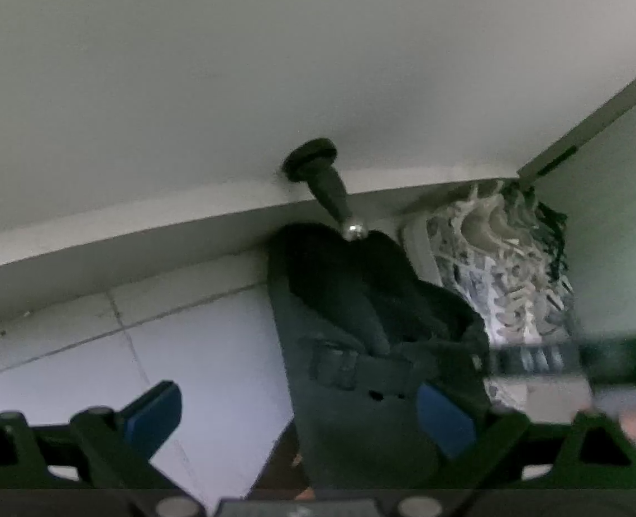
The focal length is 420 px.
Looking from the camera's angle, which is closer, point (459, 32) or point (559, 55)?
point (459, 32)

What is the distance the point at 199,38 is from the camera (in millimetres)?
146

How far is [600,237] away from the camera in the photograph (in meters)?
0.683

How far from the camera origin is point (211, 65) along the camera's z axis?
165mm

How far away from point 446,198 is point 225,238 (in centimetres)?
36.8

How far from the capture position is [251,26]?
15.5 centimetres

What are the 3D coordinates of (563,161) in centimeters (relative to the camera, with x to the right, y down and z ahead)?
(49.7, -20.3, 71.0)

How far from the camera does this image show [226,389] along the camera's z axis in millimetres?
291

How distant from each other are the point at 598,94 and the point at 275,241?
60.7 cm

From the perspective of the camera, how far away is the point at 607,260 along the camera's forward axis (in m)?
0.679

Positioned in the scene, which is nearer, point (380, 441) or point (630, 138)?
point (380, 441)

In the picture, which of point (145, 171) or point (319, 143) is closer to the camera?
point (145, 171)

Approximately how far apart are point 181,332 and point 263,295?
0.086 meters

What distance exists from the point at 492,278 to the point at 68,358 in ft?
1.370

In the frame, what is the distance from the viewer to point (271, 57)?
18.0 centimetres

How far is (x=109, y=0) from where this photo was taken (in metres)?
0.106

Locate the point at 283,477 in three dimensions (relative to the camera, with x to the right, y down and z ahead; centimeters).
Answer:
(-2.5, 16.4, 27.9)

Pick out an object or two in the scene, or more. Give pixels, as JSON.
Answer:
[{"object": "black clogs", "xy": [359, 319]}]
